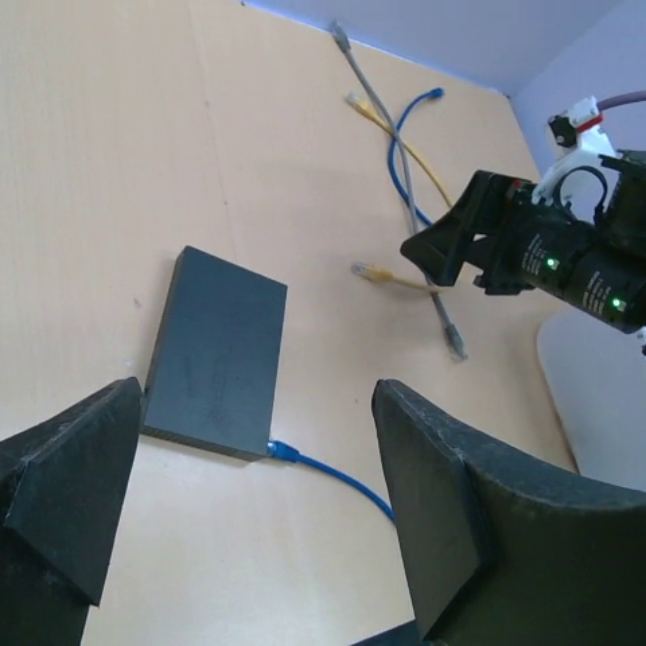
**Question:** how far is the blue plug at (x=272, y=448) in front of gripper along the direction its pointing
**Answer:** Approx. 0.109m.

